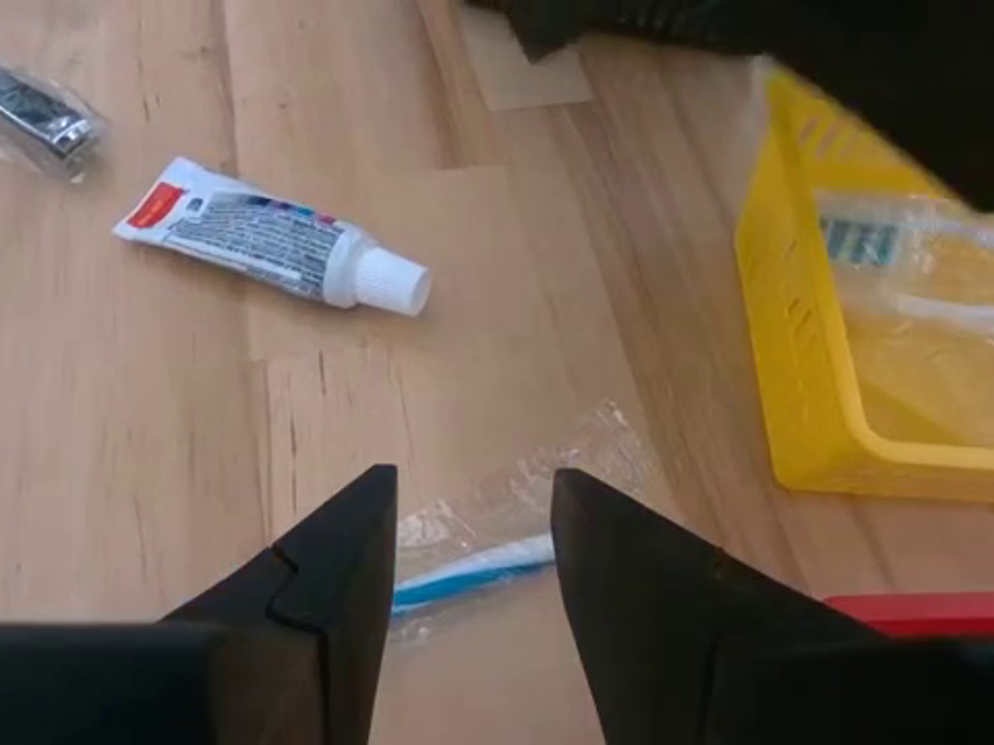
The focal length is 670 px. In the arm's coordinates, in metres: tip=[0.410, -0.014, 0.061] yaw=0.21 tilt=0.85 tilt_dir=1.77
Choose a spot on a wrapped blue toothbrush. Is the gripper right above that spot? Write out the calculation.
Wrapped blue toothbrush: at (473, 563)
Where the gripper would land: (465, 571)
Gap right in the picture ≈ 0.002 m
Gap up in the picture ≈ 0.003 m
Picture right, in the arm's axes = (cos(yaw), sin(yaw)) = (cos(0.21), sin(0.21)) = (0.978, 0.208)
Picture up, in the arm's axes = (-sin(yaw), cos(yaw)) = (-0.208, 0.978)
Move = gap right × picture right + gap up × picture up = 0.002 × (0.978, 0.208) + 0.003 × (-0.208, 0.978) = (0.001, 0.003) m
Target = tip + move = (0.410, -0.014) + (0.001, 0.003) = (0.411, -0.011) m
Distance to move = √(0.001² + 0.003²) = 0.003 m
Lined up (within 0.02 m)? 0.003 < 0.02, so yes
